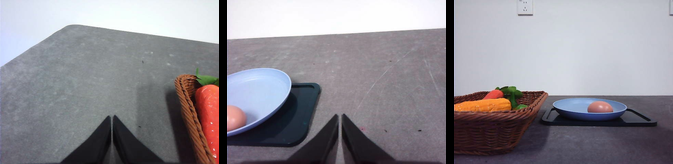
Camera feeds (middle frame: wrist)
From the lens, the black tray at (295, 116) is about 28.6 cm away.
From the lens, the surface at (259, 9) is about 65.8 cm away.
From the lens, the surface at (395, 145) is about 22.9 cm away.
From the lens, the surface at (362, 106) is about 30.2 cm away.
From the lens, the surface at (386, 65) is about 43.1 cm away.
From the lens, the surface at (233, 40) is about 73.2 cm away.
